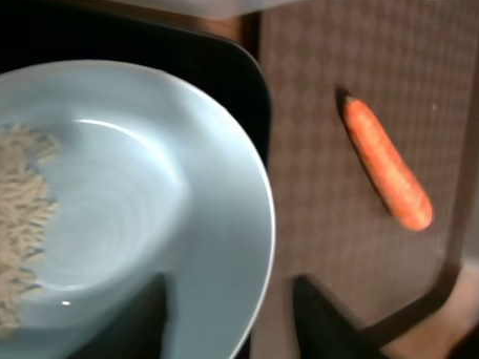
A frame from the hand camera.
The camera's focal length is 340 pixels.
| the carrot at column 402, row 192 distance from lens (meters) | 0.24 |
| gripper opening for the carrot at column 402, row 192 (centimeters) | 2 |
